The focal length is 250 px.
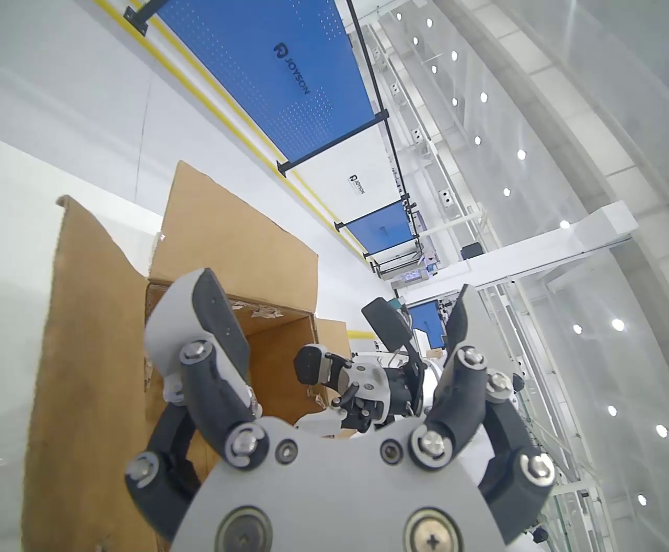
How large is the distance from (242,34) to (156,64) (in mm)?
554

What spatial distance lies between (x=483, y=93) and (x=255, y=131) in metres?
6.826

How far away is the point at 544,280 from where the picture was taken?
6385 mm

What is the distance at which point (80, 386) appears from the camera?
11.0cm

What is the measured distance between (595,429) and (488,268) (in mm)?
4616

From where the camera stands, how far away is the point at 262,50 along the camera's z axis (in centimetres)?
158.1

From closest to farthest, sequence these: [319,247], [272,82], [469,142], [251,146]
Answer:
1. [272,82]
2. [251,146]
3. [319,247]
4. [469,142]

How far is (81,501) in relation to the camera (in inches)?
3.84

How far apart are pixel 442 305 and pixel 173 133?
6566mm

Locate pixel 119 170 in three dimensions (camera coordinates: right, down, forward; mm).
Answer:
(-927, -444, 994)

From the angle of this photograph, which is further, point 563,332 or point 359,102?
point 563,332

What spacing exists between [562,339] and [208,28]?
8437 millimetres

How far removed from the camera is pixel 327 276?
285.7 cm

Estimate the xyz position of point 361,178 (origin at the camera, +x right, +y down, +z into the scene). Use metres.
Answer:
(0.251, -1.113, 2.841)

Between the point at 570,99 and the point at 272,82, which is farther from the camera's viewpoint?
the point at 570,99

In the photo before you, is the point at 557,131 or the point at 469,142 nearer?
the point at 557,131

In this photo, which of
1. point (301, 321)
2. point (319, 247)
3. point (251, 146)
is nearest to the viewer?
point (301, 321)

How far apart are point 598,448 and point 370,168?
8103mm

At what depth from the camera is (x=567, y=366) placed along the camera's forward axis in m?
5.825

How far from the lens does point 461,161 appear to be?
7025 millimetres

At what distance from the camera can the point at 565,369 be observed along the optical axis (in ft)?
19.098

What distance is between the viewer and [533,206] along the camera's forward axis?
19.052 feet

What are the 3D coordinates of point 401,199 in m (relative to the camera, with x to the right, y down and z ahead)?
(0.826, -1.026, 3.338)
